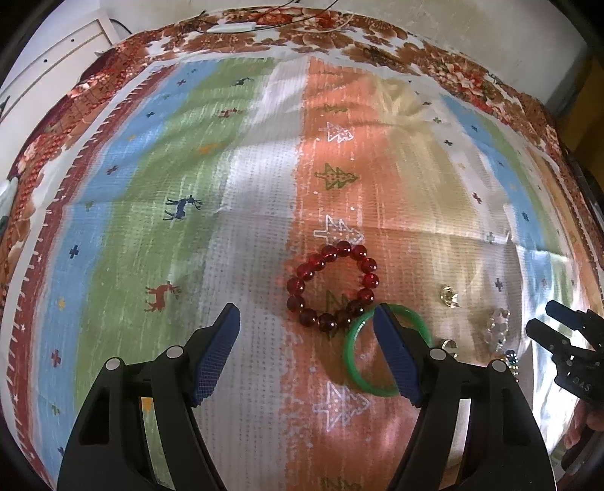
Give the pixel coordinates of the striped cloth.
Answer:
[226, 188]

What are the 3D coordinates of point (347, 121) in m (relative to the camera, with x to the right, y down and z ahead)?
(0.054, -0.168, 0.269)

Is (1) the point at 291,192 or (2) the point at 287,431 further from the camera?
(1) the point at 291,192

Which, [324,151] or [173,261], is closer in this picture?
[173,261]

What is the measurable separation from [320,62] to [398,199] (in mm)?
350

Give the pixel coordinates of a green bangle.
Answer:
[357,362]

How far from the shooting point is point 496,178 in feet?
0.88

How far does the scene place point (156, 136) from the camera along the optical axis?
0.742 feet

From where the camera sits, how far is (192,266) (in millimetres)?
166

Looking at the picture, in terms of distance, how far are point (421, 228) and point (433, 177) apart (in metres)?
0.09

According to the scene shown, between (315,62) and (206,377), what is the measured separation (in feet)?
1.64

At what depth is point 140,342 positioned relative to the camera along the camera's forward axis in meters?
0.13

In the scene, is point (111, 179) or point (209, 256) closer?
point (209, 256)

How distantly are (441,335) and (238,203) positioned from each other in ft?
0.69

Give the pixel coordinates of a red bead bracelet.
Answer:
[332, 286]

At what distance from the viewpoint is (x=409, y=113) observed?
31.0 cm

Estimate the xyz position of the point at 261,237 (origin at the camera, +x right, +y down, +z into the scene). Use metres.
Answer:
(-0.036, -0.010, 0.185)

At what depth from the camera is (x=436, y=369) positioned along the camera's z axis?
6.4cm

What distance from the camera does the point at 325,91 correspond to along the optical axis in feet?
0.98

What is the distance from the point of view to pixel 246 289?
0.541 feet
